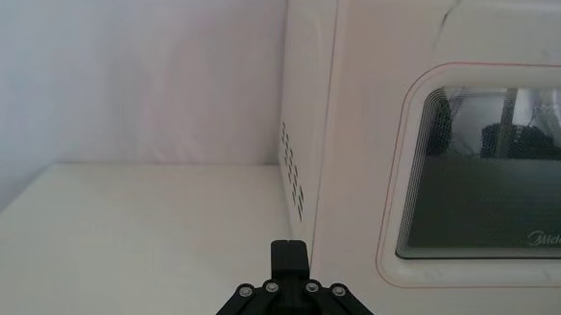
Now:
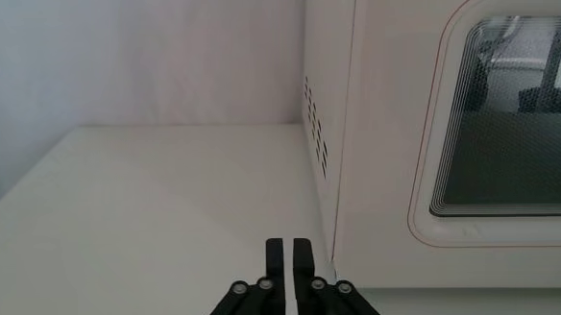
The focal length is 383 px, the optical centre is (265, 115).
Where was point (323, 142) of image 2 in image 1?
[299, 186]
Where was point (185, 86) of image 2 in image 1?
[167, 127]
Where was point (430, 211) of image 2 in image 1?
[396, 254]
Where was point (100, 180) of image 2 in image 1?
[79, 217]
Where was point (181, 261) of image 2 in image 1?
[159, 301]
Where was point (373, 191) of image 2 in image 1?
[345, 234]
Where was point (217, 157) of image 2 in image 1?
[196, 197]
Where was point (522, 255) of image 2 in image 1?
[477, 295]
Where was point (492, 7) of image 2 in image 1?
[445, 78]
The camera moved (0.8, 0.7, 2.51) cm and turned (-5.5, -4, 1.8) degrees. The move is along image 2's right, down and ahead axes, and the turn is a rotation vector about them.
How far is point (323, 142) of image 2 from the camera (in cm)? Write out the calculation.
Match in image 1: (299, 186)
Lens distortion: small
With the camera's turn undone = (299, 186) rotated by (5.5, 4, -1.8) degrees = (327, 147)
Disparity in y = 147 - 142 = 5 px, too small to triangulate
Depth by eye ≈ 31.4 cm
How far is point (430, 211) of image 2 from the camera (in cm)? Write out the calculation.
Match in image 1: (396, 254)
Lens distortion: small
With the camera's turn undone = (396, 254) rotated by (5.5, 4, -1.8) degrees = (426, 212)
Disparity in x = 426 - 430 = -4 px, too small to triangulate
Depth by eye ≈ 23.7 cm
